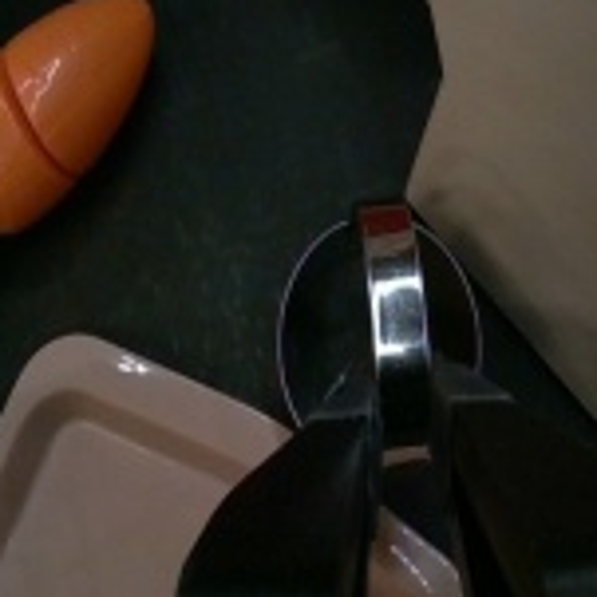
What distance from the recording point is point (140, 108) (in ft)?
0.787

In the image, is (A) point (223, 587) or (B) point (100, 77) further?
(B) point (100, 77)

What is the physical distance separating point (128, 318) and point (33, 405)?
3.6 centimetres

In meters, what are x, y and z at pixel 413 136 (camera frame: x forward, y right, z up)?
(0.234, 0.044, 0.046)

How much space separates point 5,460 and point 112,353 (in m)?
0.040

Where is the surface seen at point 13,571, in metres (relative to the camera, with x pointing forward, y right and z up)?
(0.207, -0.090, -0.065)

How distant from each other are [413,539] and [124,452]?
3.82 inches

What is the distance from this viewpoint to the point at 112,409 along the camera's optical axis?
0.206 metres

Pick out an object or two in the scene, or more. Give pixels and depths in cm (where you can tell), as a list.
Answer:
- toy carrot (41,112): 20.9 cm
- cookie cutter (381,294)
- pink tray (104,563): 20.7 cm

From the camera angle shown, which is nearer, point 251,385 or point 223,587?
point 223,587

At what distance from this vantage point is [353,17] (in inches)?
9.64

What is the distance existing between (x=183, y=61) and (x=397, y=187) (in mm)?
89

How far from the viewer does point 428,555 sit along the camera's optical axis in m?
0.192

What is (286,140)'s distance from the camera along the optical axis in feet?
0.772

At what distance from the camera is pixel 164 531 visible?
208 millimetres

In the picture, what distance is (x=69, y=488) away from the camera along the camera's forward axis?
212 millimetres

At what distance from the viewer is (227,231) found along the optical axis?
0.229 m
